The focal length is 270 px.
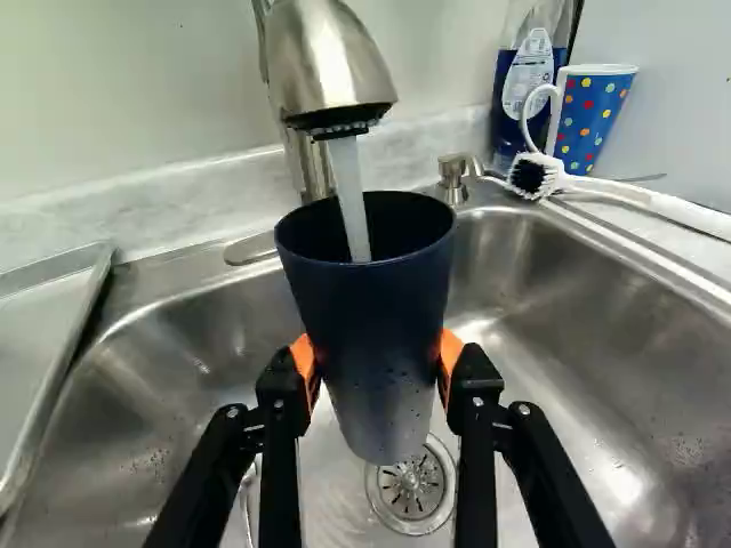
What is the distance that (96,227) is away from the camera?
336 mm

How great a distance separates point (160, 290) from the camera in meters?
0.304

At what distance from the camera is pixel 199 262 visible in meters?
0.340

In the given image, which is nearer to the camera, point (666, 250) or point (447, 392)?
point (447, 392)

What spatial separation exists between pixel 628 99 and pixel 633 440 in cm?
42.4

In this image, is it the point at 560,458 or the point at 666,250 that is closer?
the point at 560,458

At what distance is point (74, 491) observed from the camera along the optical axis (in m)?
0.217

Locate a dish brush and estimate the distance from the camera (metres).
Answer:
(537, 175), 0.356 metres

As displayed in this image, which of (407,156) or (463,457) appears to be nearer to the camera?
(463,457)

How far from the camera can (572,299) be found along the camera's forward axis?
0.343 metres

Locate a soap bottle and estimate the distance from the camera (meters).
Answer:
(528, 86), 0.377 meters

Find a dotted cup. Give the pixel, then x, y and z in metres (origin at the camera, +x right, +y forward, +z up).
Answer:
[589, 115], at (0.271, 0.337, 0.215)

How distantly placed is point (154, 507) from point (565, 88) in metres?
0.695

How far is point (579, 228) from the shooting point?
0.327 meters

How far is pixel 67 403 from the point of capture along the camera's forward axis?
0.221 m

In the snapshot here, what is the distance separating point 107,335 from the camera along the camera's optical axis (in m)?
0.262

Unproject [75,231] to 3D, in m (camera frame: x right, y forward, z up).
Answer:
(-0.371, 0.330, 0.068)

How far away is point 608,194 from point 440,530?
1.446 feet

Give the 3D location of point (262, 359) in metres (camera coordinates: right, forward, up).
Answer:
(-0.155, 0.375, -0.100)

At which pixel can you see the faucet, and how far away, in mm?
(330, 63), 96 mm

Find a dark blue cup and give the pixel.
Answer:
(372, 308)

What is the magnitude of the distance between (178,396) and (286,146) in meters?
0.314
